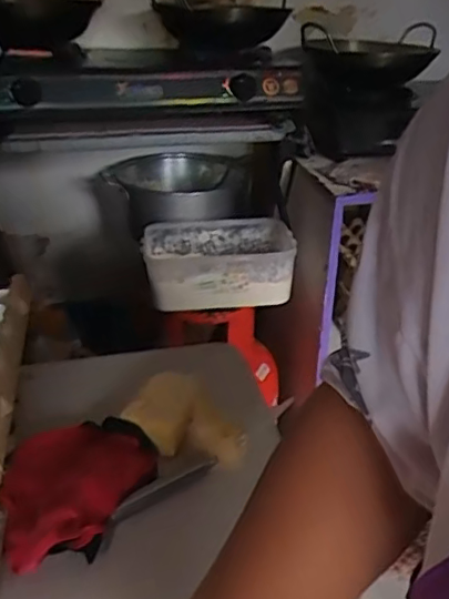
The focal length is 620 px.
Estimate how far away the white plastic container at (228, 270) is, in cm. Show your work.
Edges: (143, 259), (297, 250)
Real size: about 31.9 cm
Size in the image = sqrt((297 - 143)^2 + (259 - 250)^2) = 154 px
Depth = focal length * real size / size in the image = 620 * 31.9 / 154 = 128.4 cm
